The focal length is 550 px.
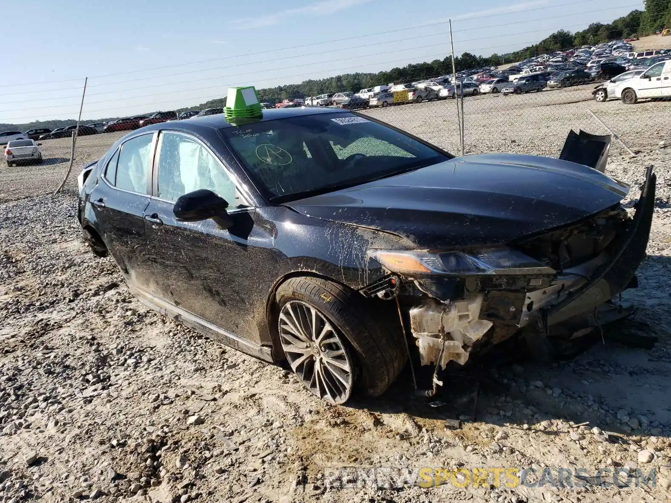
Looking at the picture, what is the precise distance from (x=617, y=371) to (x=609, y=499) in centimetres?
105

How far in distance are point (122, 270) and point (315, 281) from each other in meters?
2.75

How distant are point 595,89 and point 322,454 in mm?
23976

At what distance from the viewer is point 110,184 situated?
4.88 m

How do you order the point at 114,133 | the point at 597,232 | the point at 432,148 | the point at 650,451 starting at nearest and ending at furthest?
1. the point at 650,451
2. the point at 597,232
3. the point at 432,148
4. the point at 114,133

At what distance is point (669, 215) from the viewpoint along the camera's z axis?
582cm

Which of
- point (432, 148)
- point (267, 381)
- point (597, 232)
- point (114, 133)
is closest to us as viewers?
point (597, 232)

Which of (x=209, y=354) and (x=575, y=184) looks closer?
(x=575, y=184)

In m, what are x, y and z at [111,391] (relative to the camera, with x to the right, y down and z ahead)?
(-1.55, 0.97, 3.78)

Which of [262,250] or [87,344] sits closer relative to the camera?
[262,250]

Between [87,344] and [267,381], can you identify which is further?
[87,344]

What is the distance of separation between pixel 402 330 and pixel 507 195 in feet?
2.94

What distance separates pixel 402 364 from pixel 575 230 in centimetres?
113

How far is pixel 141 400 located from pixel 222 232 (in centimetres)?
125

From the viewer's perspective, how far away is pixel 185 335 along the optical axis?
452cm

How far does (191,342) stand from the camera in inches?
172

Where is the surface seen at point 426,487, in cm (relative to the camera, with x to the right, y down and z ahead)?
(41, 106, 246)

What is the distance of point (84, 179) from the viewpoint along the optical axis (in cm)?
603

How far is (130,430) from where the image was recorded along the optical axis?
3.26 m

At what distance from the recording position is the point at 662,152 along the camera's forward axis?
9.04 meters

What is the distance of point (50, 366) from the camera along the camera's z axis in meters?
4.26

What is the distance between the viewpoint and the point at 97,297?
18.8 ft

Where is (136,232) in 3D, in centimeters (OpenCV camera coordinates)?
(-157, -15, 429)
